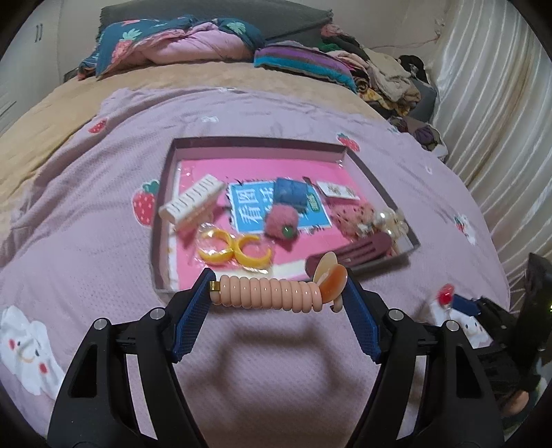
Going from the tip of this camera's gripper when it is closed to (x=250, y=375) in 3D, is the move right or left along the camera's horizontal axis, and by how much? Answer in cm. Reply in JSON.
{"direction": "left", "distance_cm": 2.0}

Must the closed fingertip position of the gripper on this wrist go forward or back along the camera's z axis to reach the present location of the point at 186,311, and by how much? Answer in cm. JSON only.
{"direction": "back", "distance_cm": 5.4}

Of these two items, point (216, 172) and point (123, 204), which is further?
point (216, 172)

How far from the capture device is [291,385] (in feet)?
0.458

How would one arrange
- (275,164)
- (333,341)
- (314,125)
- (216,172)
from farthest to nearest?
1. (314,125)
2. (275,164)
3. (216,172)
4. (333,341)

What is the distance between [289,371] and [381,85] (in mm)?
1871

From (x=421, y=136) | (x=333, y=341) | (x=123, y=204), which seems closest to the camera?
(x=333, y=341)

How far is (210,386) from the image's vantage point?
0.126 meters

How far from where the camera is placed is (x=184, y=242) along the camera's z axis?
20.7 centimetres

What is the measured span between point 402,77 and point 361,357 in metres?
2.023

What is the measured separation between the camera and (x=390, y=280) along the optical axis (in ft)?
0.747

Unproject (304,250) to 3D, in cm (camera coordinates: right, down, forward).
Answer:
(3.3, 3.4, 23.4)

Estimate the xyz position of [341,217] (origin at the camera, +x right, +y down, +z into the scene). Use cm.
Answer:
(8.4, -0.2, 26.2)

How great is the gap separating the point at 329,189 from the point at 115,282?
0.288 m

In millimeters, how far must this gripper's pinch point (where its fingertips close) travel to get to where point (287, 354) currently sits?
88

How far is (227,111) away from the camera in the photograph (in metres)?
0.419

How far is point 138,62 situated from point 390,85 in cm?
176.5

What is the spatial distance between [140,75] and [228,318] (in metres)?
1.056

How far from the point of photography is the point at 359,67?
1.230 metres

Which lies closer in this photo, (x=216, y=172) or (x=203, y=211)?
(x=203, y=211)

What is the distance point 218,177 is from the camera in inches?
11.13

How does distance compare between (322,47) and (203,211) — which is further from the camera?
(322,47)

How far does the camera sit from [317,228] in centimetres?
26.0

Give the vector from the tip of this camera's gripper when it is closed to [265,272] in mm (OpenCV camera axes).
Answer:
(-10, 17, 75)

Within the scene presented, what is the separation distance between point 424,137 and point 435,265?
147.7cm

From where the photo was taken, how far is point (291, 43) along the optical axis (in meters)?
1.033

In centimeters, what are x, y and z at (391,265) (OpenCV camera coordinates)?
(14.9, 5.9, 23.9)
